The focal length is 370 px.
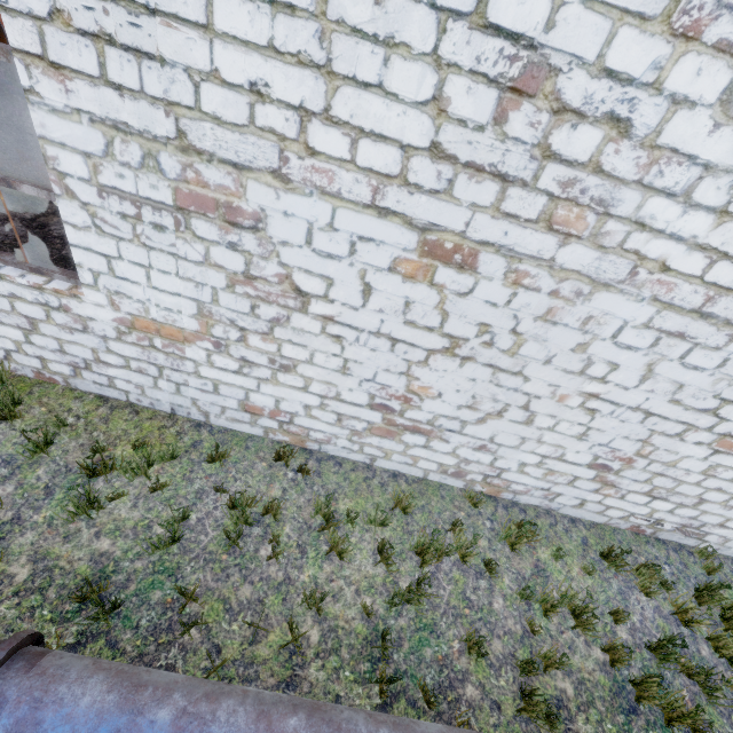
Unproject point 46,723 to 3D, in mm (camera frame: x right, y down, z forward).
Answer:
(-1938, 2160, 2219)

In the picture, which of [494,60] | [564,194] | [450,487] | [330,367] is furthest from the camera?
[450,487]

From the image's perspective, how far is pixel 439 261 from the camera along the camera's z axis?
3371 mm

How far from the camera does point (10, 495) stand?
4113 mm

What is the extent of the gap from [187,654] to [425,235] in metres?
4.57

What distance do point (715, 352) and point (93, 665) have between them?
5.91 metres

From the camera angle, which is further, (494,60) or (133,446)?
(133,446)

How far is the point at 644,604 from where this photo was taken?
5.19 m

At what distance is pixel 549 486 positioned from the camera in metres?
5.48

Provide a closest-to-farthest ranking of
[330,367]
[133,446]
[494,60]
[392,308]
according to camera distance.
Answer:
[494,60], [392,308], [330,367], [133,446]

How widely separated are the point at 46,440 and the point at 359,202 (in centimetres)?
471

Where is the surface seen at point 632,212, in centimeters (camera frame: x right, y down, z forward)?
(212, -123, 292)

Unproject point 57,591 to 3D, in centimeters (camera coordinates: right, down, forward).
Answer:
(-306, 223, 364)

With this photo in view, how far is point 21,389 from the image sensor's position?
502 cm

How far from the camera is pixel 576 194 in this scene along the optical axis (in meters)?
2.88

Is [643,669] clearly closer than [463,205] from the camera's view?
No

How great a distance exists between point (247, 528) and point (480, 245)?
414 centimetres

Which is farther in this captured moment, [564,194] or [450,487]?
[450,487]

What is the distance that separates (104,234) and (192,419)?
275 cm

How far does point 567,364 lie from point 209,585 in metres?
4.58

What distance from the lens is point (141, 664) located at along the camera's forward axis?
3.43 meters

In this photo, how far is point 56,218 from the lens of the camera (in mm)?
7340

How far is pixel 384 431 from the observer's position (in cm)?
507
